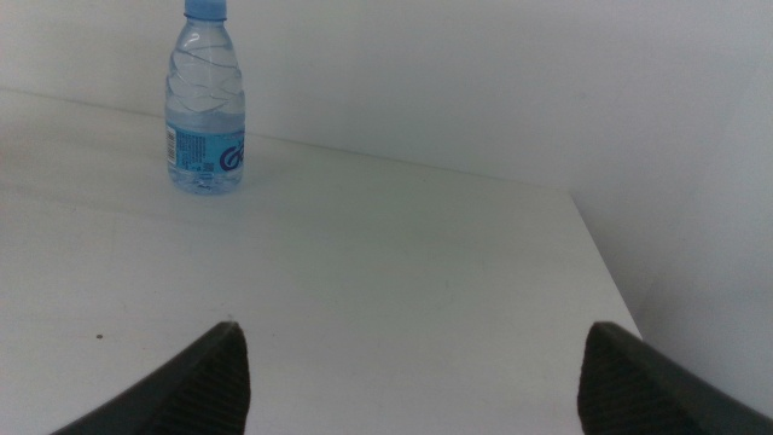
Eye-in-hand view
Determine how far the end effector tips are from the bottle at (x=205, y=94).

39.7 centimetres

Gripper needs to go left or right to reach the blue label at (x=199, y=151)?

Left

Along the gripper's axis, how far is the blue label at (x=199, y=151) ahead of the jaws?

36.9 centimetres

